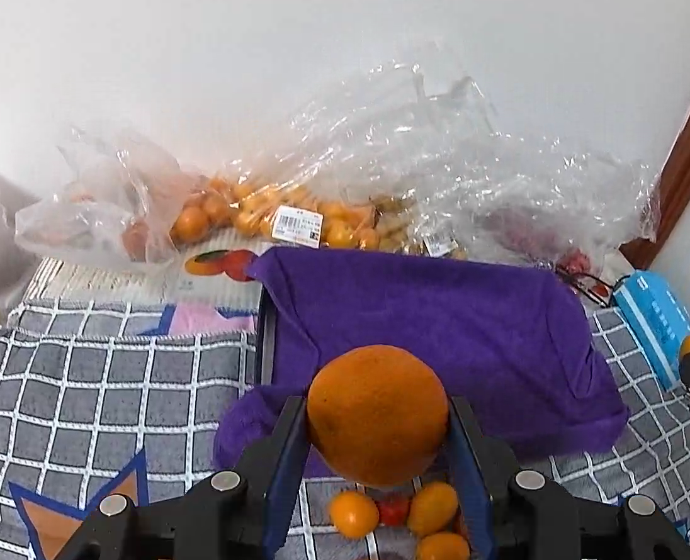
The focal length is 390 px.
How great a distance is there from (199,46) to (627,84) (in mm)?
587

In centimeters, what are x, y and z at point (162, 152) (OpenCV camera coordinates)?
(-17.8, -12.6, 33.6)

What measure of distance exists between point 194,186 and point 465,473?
1.368ft

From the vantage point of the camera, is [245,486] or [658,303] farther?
[658,303]

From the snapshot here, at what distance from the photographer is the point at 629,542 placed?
0.145ft

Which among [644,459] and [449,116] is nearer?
[644,459]

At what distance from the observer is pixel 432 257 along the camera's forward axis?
0.399 meters

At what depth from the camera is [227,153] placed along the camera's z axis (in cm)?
45.6

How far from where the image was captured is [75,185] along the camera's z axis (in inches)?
10.11

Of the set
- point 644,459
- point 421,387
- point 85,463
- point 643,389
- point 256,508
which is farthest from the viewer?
point 643,389

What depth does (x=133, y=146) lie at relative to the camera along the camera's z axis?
0.284 meters

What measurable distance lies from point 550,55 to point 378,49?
0.230 metres

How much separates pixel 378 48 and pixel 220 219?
270mm

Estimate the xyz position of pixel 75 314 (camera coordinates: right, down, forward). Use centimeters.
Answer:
(-26.2, 2.7, 31.0)

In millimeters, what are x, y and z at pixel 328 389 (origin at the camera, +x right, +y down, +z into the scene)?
(-5, 30, 103)

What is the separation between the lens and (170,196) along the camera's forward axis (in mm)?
349

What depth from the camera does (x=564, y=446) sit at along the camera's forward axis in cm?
27.0

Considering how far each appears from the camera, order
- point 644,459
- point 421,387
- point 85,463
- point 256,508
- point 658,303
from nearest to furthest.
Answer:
point 256,508 < point 421,387 < point 85,463 < point 644,459 < point 658,303

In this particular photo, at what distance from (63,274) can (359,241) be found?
0.340 meters

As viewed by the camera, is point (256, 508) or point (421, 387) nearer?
point (256, 508)

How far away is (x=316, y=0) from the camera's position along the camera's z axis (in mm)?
345

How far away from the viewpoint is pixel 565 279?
442 millimetres

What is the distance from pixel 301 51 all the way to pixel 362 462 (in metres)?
0.427
